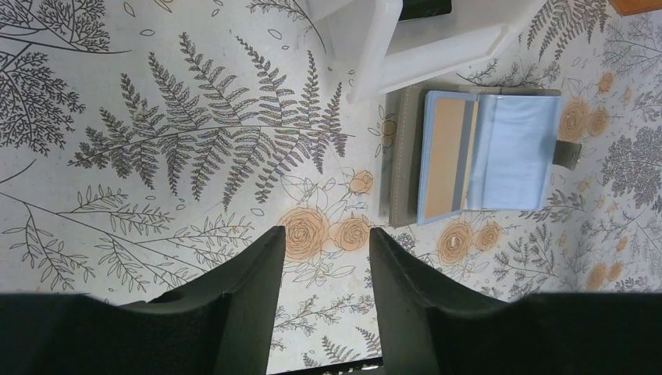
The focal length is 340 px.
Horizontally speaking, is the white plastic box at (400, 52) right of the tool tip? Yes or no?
Yes
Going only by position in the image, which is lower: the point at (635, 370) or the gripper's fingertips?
The point at (635, 370).
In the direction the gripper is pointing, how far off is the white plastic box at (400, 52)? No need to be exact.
Approx. 9 cm.
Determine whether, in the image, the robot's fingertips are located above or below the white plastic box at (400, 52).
Below.
